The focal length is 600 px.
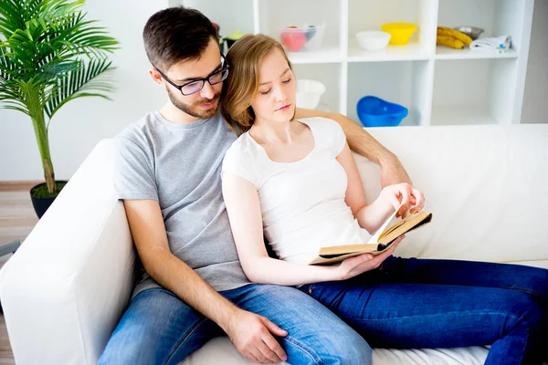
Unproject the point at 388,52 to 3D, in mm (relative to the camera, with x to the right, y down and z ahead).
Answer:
(563, -639, 2924)

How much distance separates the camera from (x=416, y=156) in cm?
178

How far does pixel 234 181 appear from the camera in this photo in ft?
4.73

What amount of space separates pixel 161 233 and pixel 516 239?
3.39ft

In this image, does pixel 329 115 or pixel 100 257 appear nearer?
pixel 100 257

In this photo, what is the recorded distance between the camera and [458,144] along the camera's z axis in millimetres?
1802

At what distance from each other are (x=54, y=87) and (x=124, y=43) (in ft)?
1.54

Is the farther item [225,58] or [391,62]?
[391,62]

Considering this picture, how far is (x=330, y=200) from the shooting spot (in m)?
1.54

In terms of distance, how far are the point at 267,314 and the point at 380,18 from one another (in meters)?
2.22

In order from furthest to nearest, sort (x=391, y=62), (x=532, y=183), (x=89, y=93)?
(x=391, y=62) → (x=89, y=93) → (x=532, y=183)

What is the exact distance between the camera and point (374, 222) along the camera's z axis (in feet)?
5.15

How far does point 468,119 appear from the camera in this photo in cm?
307

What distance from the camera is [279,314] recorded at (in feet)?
4.40

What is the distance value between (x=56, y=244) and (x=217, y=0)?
2.04 metres

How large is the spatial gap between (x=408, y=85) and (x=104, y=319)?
7.82 ft

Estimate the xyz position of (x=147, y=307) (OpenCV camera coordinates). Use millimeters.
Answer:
(-283, 279, 1333)

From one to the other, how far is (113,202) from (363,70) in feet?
6.90

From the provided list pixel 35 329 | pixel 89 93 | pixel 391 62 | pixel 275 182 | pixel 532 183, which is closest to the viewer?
pixel 35 329

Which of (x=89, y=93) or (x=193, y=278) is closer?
(x=193, y=278)

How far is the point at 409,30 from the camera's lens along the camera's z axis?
3.02 meters

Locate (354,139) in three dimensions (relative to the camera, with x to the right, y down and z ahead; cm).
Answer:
(24, -13, 175)

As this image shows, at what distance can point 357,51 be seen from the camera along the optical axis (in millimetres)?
2979
